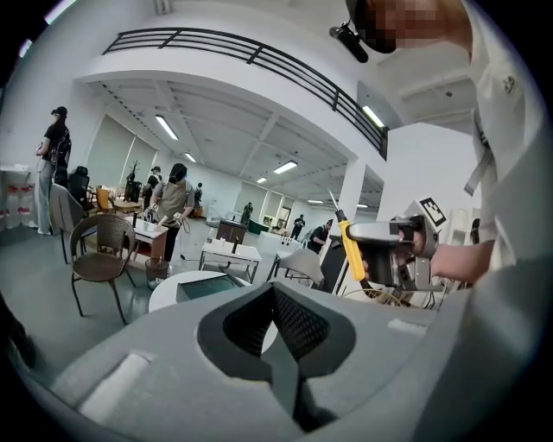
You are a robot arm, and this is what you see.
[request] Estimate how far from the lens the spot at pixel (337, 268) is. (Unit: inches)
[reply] 50.1
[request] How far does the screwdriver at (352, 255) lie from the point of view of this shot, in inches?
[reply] 6.9
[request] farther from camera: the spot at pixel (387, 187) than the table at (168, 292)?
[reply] yes
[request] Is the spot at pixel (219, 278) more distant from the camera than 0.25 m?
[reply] yes
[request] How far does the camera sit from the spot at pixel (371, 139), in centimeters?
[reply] 218.0
